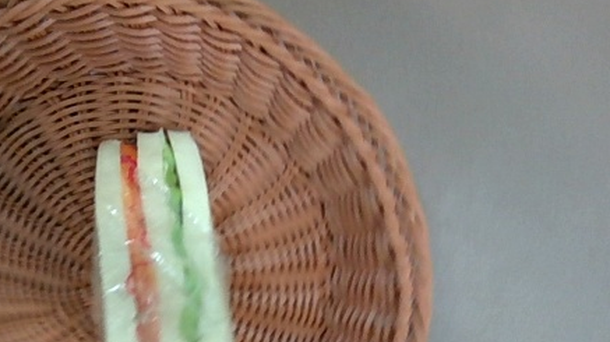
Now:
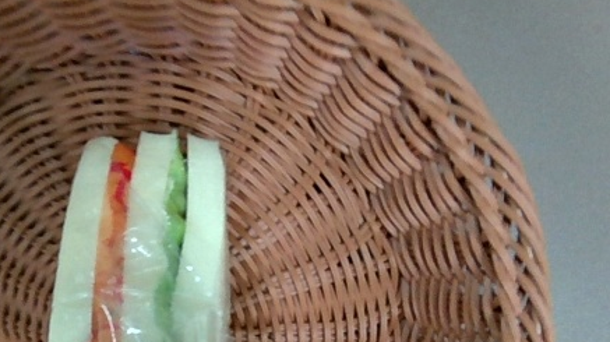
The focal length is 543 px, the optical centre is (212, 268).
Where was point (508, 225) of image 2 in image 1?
[375, 145]
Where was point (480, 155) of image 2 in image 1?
[344, 99]
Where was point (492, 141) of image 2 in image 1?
[349, 88]
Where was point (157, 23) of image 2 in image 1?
[105, 49]
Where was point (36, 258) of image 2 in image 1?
[49, 239]
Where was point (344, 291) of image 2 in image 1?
[280, 221]
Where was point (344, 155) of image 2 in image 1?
[260, 120]
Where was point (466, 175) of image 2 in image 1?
[337, 115]
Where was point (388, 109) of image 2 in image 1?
[277, 80]
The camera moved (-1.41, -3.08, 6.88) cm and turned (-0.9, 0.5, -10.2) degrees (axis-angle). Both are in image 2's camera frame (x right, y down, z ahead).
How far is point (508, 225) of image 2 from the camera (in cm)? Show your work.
In image 1: (375, 145)
Lens distortion: small
With the camera's turn undone = (375, 145) rotated by (0.9, -0.5, 10.2) degrees = (390, 167)
Disparity in x = 390 − 508 = -118 px
Pixels from centre = 390 − 212 = 178 px
Depth = (focal length × move right − pixels from centre × move ahead) ÷ disparity = (543 × (-1.41) − 178 × 6.88) ÷ (-118) = (-765.63 − 1224.64) ÷ (-118) = -1990.27 ÷ (-118) = 16.9 cm
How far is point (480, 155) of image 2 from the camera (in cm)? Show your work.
In image 1: (344, 99)
Lens distortion: small
With the camera's turn undone = (344, 99) rotated by (0.9, -0.5, 10.2) degrees = (368, 116)
Disparity in x = 368 − 480 = -112 px
Pixels from centre = 368 − 212 = 156 px
Depth = (focal length × move right − pixels from centre × move ahead) ÷ disparity = (543 × (-1.41) − 156 × 6.88) ÷ (-112) = (-765.63 − 1073.28) ÷ (-112) = -1838.91 ÷ (-112) = 16.4 cm
